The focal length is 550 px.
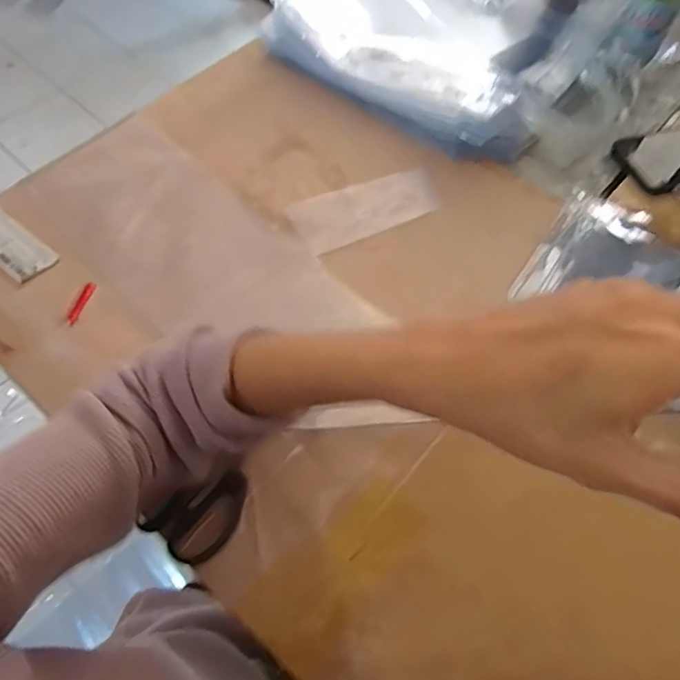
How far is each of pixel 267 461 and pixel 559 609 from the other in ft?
0.71

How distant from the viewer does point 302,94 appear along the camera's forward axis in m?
0.62

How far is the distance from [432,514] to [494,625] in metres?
0.08

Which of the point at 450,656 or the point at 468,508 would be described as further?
the point at 468,508

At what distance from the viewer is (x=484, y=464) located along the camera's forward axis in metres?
0.40

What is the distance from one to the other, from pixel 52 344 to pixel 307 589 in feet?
0.94

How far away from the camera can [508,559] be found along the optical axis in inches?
14.53

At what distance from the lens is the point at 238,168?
0.55 metres

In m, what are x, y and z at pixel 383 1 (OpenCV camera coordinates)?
(0.053, -0.407, 0.663)

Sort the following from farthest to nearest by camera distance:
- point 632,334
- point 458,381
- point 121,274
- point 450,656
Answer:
1. point 121,274
2. point 450,656
3. point 458,381
4. point 632,334

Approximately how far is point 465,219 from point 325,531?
323 millimetres

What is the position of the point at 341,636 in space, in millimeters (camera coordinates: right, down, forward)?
(1, 190, 354)

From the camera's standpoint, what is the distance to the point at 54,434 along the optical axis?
290 mm

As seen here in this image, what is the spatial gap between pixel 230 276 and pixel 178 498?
20.0cm

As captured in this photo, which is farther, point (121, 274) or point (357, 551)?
point (121, 274)

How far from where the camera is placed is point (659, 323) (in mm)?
174

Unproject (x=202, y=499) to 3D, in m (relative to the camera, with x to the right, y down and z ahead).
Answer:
(-0.096, 0.112, 0.385)

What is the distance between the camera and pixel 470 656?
0.34 meters

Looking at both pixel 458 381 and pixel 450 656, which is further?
pixel 450 656

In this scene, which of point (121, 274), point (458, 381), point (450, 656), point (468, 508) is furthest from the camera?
point (121, 274)

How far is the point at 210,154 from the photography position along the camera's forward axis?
0.56m

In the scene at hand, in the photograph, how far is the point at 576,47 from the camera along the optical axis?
1.970 feet

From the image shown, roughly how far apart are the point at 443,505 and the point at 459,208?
11.47 inches
